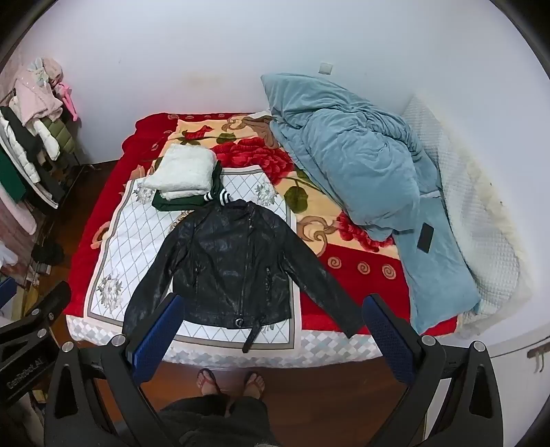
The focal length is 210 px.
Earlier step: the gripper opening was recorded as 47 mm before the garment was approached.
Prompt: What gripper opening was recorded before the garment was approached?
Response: The recorded gripper opening was 47 mm.

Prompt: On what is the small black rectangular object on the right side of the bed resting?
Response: The small black rectangular object is resting on the light blue bedding.

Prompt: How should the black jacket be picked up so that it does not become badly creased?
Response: The jacket should be grasped at both shoulders and lifted gently so that it hangs evenly.

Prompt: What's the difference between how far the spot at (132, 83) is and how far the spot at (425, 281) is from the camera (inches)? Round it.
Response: 11 in

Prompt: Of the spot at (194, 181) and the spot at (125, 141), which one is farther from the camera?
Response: the spot at (125, 141)

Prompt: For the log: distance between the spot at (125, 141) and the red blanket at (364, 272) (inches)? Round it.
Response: 79 in

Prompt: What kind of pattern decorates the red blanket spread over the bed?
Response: The red blanket is decorated with a floral pattern of large red blossoms and green leaves.

